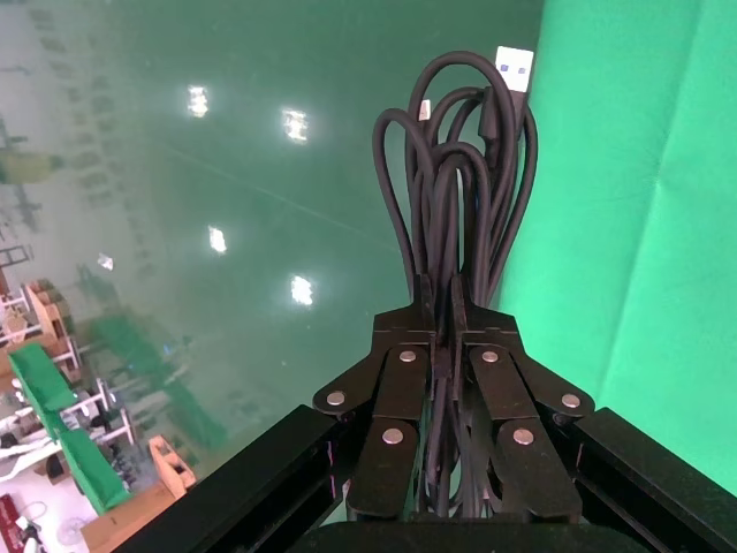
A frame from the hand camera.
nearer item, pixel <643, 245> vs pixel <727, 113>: pixel <727, 113>
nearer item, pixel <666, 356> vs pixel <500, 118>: pixel <500, 118>
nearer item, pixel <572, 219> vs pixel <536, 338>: pixel <572, 219>
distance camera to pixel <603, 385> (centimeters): 44.4
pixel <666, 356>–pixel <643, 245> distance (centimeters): 9.7
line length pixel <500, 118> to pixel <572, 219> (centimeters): 29.1
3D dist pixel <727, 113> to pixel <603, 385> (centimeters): 24.9
